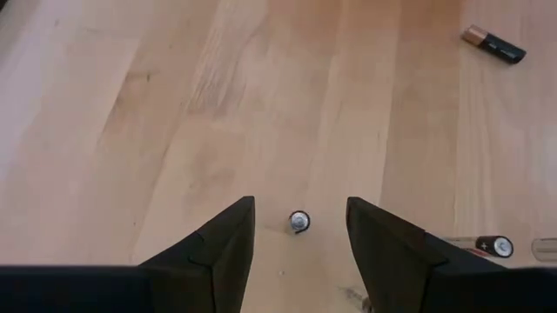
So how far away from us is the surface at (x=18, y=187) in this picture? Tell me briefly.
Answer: Close to 17.8 centimetres.
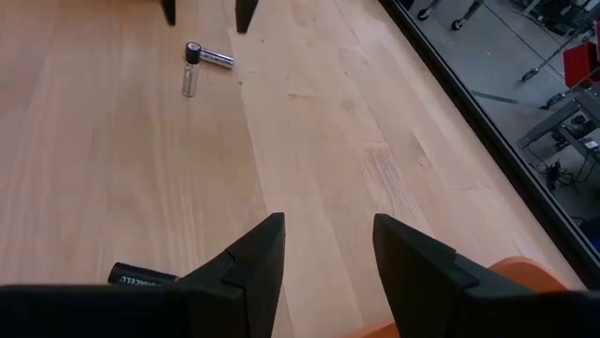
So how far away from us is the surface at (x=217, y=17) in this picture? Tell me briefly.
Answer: Close to 31.0 centimetres.
